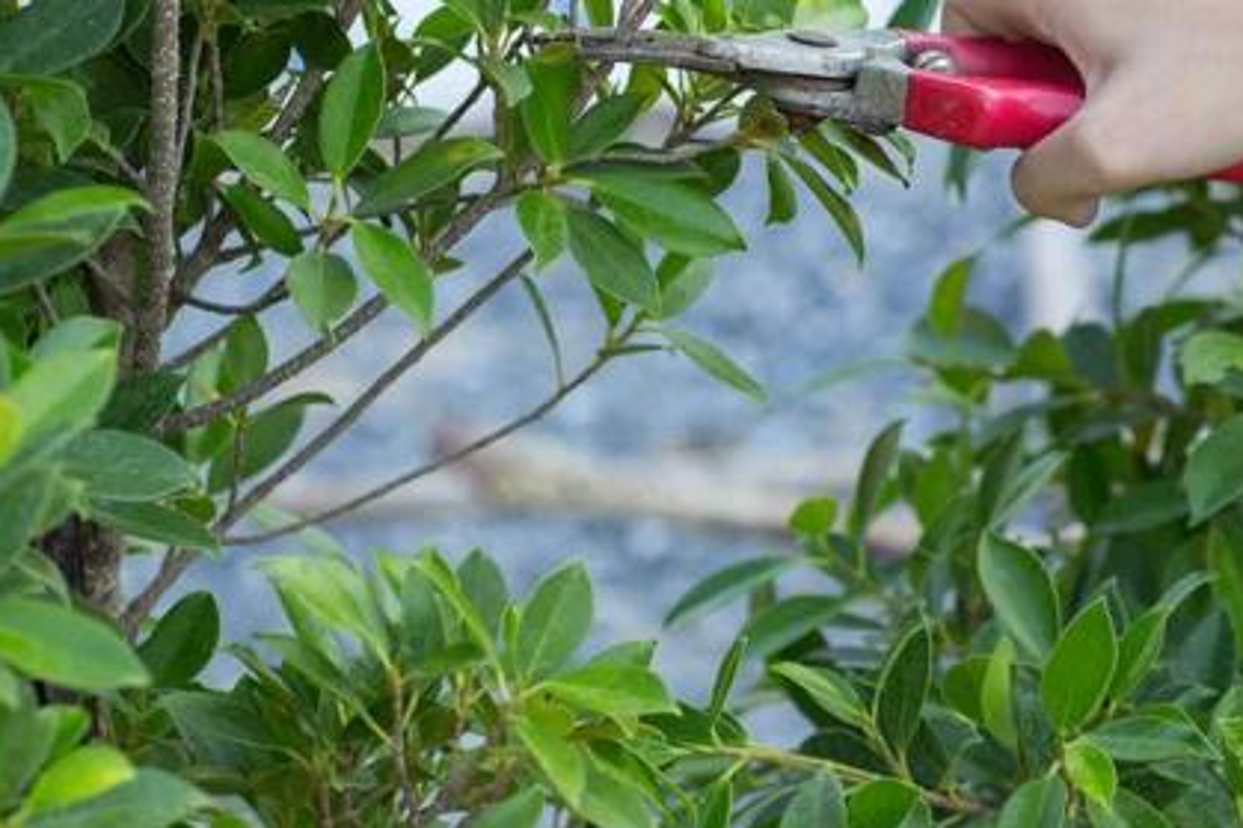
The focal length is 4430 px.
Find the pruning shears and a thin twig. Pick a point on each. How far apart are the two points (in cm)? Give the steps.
Pruning shears: at (912, 87), depth ~ 115.0 cm
Thin twig: at (324, 434), depth ~ 118.7 cm
Gap in the image plane ~ 18.2 cm
Depth gap = 118.7 - 115.0 = 3.7 cm
Straight-line distance = sqrt(gap in the image plane**2 + depth gap**2) = sqrt(18.2**2 + 3.7**2) = 18.6 cm
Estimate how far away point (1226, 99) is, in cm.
113.0
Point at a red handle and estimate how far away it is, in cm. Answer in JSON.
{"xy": [1039, 102], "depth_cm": 115.4}
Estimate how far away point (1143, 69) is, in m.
1.134
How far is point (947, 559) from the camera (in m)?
1.396
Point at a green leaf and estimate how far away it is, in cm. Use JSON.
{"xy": [54, 645], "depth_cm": 91.4}
